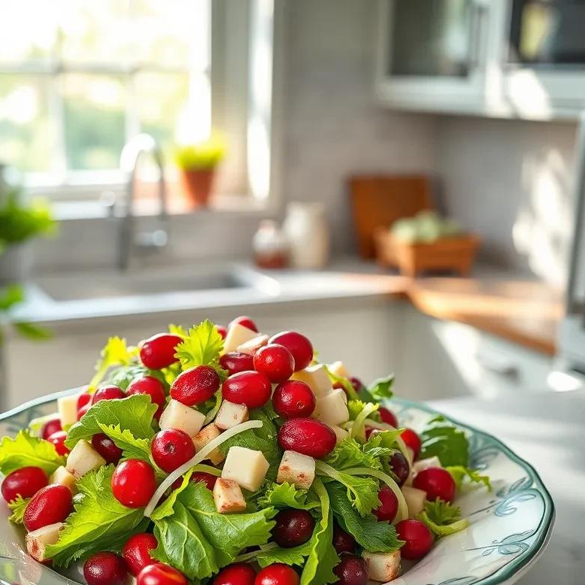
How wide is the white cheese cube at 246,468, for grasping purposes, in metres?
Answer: About 0.018 metres.
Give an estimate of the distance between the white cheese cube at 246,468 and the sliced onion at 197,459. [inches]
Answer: Close to 0.9 inches.
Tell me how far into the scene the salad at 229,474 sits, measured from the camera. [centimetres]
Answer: Roughly 64.7 centimetres.
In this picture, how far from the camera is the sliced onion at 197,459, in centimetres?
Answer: Somewhere near 65.3 centimetres.
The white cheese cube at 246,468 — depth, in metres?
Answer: I'd estimate 0.644 metres.
